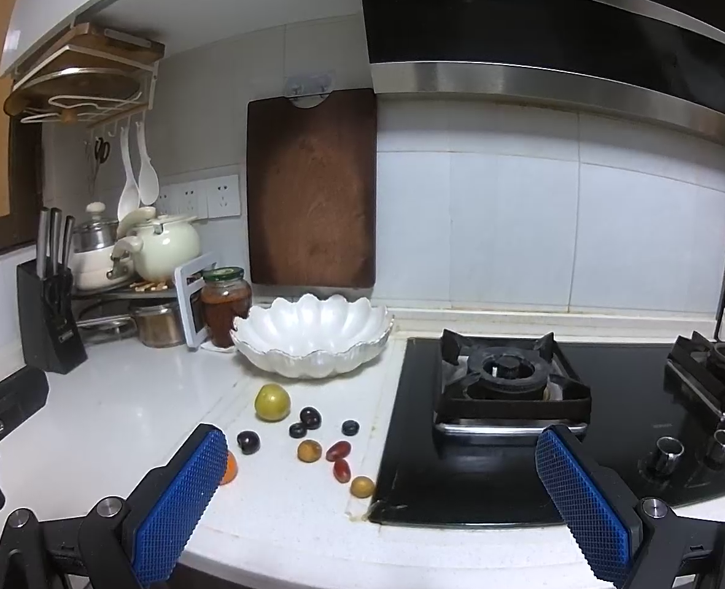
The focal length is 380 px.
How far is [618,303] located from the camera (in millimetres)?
680

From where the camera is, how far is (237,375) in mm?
606

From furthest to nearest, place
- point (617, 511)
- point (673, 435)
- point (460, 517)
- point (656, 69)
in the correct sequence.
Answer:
point (656, 69), point (673, 435), point (460, 517), point (617, 511)

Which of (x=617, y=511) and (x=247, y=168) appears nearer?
(x=617, y=511)

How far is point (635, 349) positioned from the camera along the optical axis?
0.61 m

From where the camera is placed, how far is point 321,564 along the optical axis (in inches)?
10.33

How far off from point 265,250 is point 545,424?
0.61m

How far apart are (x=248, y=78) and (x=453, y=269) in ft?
1.96

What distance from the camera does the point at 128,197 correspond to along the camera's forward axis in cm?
71.1

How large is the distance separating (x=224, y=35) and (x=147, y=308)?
0.61 m

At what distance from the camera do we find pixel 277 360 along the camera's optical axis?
53.6 cm

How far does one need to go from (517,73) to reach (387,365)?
540 mm

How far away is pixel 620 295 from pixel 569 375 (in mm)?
349

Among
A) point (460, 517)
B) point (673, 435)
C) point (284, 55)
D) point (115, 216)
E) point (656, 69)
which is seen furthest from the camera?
point (115, 216)

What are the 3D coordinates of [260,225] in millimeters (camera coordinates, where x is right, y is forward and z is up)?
(-211, 757, 144)

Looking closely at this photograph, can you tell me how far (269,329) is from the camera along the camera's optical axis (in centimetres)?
71.9

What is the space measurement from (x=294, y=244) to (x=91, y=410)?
499 mm

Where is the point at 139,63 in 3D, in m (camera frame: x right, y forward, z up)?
(-0.471, 0.581, 0.487)

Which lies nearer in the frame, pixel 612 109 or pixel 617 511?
pixel 617 511

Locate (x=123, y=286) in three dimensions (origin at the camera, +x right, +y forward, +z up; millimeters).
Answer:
(-520, 703, 22)

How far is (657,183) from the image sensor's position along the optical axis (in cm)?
58.8

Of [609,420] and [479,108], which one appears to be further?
[479,108]

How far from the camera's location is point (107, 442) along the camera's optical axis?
1.333ft
